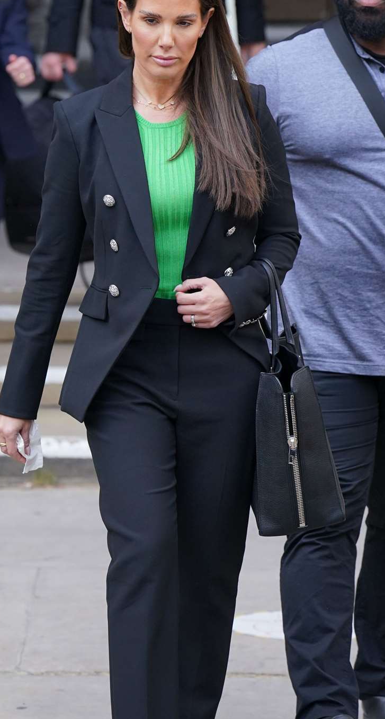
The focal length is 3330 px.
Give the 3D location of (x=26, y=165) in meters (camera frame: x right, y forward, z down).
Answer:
(-0.71, 14.30, -0.83)

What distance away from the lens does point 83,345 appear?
286 inches

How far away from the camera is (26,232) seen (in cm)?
1489

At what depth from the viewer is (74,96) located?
740 cm

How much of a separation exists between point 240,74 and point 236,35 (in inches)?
309

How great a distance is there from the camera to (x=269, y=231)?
24.6 ft

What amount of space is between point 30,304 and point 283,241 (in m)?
0.61

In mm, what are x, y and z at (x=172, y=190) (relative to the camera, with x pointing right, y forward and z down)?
(-42, 7087, -359)

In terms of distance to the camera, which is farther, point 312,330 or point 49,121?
point 49,121

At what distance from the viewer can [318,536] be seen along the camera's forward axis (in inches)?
315

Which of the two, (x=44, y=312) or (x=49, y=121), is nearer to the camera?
(x=44, y=312)

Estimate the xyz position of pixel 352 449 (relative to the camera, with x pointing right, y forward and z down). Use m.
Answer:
(0.39, 8.04, 0.22)

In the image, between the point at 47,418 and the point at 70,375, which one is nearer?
the point at 70,375

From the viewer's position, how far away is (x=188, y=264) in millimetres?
7104

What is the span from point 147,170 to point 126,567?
2.78 ft

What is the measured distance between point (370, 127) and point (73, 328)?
8625 mm

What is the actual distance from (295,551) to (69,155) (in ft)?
4.54

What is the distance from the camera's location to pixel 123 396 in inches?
282

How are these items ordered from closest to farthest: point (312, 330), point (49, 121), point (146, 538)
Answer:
point (146, 538) < point (312, 330) < point (49, 121)

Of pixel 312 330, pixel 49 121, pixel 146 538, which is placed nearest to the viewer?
pixel 146 538

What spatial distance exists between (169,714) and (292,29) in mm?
18531

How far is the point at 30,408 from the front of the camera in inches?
291

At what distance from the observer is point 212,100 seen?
7.20 m
